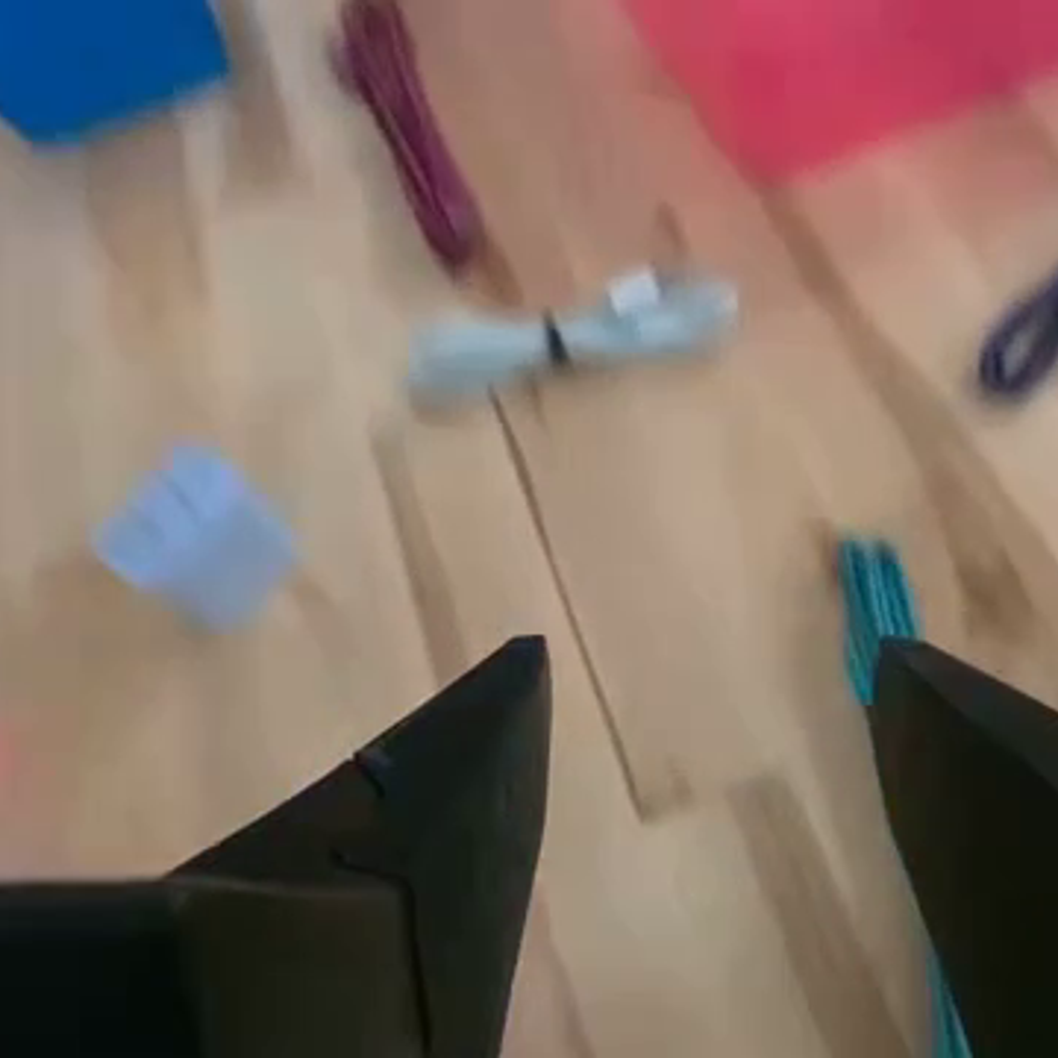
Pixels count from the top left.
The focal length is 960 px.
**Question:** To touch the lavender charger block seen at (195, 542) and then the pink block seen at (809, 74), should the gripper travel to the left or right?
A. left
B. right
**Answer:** B

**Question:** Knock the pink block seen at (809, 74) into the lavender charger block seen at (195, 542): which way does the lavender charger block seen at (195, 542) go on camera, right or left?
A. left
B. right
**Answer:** A

